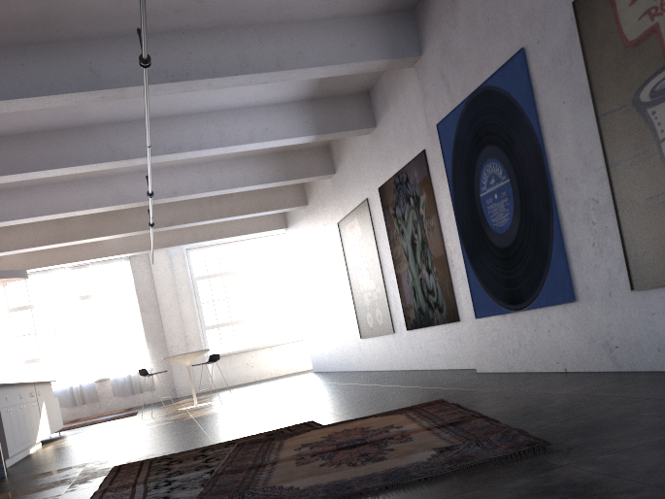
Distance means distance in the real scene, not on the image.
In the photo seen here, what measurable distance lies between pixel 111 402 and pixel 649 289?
18288 millimetres

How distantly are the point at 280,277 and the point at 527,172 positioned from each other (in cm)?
1657

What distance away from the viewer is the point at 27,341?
21896 millimetres

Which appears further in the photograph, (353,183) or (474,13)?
(353,183)

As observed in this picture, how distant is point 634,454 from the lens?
319 cm

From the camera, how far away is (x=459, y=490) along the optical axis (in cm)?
323

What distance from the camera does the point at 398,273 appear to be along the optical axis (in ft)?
40.5

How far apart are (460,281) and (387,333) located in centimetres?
428

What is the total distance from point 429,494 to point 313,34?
671cm

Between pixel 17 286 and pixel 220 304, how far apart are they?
492 cm

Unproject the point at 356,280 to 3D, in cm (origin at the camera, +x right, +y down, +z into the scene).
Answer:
(42, 53, 1484)

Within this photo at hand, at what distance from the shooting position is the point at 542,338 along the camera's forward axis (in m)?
7.54

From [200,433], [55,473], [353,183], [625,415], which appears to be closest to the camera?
[625,415]

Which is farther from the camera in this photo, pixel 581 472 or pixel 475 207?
pixel 475 207

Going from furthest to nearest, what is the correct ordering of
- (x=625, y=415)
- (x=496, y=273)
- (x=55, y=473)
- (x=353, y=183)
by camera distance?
(x=353, y=183), (x=496, y=273), (x=55, y=473), (x=625, y=415)

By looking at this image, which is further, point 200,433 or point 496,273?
point 200,433

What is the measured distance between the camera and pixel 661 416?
12.8ft

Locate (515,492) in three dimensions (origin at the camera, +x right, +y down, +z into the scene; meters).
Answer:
(0.66, 0.87, 2.99)

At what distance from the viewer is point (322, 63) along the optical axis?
30.0 feet

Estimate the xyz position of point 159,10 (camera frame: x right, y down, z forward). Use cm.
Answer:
(-158, -219, 831)

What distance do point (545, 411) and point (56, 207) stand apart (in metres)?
10.8

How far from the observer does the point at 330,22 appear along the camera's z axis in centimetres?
922

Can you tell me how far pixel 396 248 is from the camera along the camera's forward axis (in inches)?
481
